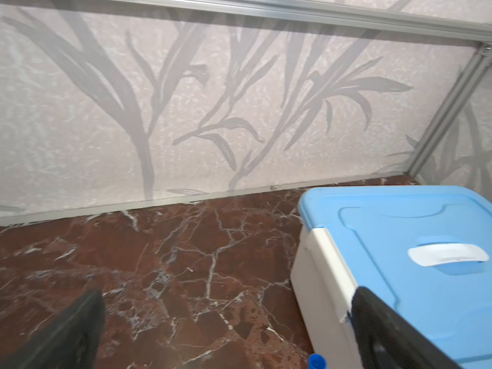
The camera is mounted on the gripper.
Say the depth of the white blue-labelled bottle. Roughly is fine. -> 9 inches
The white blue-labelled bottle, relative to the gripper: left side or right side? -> right
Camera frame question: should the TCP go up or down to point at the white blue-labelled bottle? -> down
